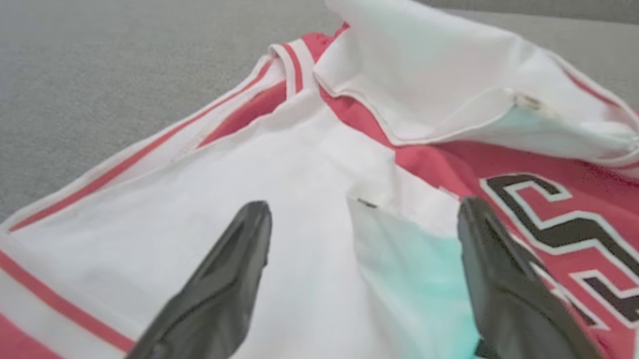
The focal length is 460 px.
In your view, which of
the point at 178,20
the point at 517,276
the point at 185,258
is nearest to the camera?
the point at 517,276

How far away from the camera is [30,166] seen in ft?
0.70

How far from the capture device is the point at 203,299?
8.2 centimetres

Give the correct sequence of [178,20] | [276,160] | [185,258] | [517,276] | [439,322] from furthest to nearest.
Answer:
[178,20]
[276,160]
[185,258]
[439,322]
[517,276]

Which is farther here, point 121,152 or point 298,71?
point 298,71

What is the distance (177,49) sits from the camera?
28.2 cm

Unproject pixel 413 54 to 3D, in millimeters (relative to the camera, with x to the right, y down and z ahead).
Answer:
(39, -51, 187)

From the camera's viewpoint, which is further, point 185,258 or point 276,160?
point 276,160

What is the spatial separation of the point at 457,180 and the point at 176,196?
102 millimetres

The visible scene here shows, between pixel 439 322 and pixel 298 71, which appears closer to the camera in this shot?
pixel 439 322

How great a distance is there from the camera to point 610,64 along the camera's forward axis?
23.0 centimetres

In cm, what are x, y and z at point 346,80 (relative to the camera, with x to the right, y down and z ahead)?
(1.3, -4.6, 21.3)

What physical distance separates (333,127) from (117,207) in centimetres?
8.8

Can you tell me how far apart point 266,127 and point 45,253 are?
90 mm

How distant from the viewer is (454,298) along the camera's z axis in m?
0.13

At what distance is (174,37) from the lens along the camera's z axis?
29.6 cm

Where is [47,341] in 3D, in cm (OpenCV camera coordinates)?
(-7.7, 4.6, 13.6)

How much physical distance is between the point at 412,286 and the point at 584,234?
0.201ft

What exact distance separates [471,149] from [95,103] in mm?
188

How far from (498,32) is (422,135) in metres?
0.05

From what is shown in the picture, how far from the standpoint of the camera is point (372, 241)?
0.14m

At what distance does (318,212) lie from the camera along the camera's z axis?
16.2 centimetres

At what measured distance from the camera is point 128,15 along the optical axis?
1.081 feet
